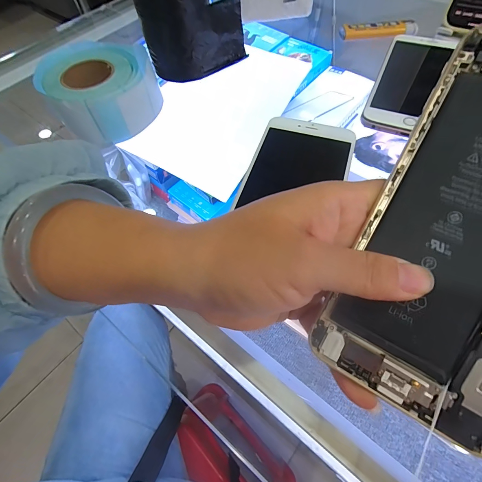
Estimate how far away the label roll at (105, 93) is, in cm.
24.6
